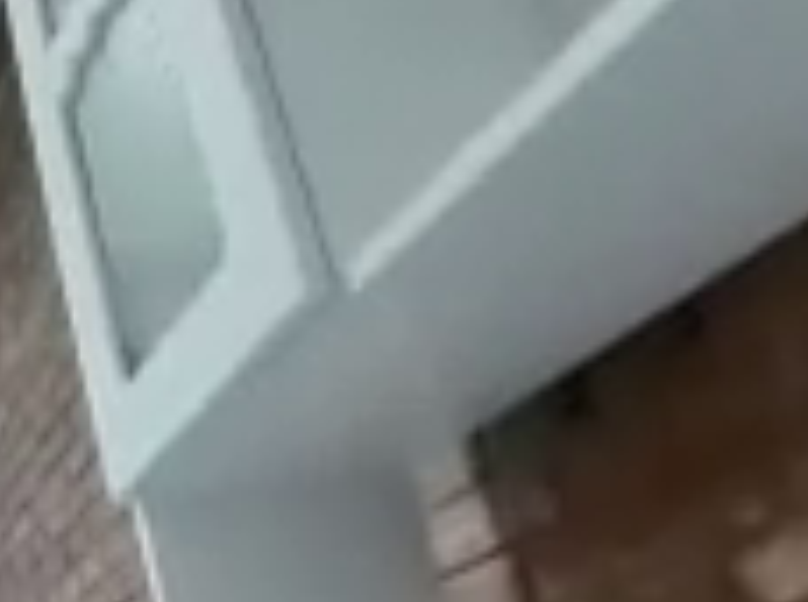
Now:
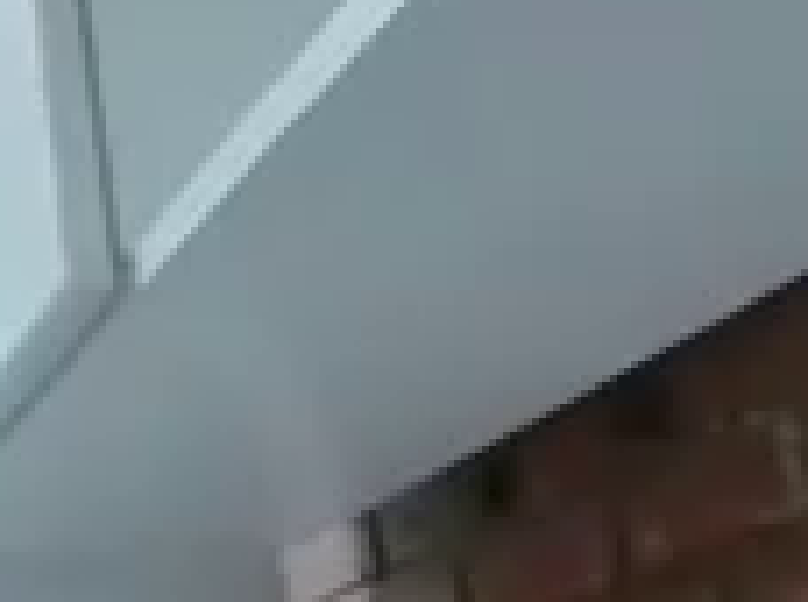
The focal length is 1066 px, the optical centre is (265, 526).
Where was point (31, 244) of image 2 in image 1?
[266, 270]
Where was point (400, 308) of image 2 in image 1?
[509, 284]
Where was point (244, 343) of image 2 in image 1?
[408, 318]
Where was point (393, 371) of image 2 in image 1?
[503, 325]
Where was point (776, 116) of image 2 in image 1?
[743, 148]
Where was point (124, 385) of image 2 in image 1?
[326, 353]
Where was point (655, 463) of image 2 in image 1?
[694, 371]
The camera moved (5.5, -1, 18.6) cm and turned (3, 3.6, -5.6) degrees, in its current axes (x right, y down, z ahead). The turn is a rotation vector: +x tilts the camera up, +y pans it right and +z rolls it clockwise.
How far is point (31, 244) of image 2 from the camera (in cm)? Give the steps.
In image 1: (266, 270)
Lens distortion: too large to triangulate
Depth ≈ 33.2 cm
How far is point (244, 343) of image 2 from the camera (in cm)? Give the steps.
In image 1: (408, 318)
Lens distortion: small
Corrected for the turn = (408, 318) rotated by (-3, -3.6, 5.6) degrees = (356, 388)
Parallax in x = 356 - 244 = 112 px
Pixels from centre = 356 - 265 = 91 px
Depth = (focal length · move right - pixels from centre · move ahead) / parallax = (1066 · 5.5 - 91 · 18.6) / 112 = (5863 - 1692.6) / 112 = 4170.4 / 112 = 37.2 cm
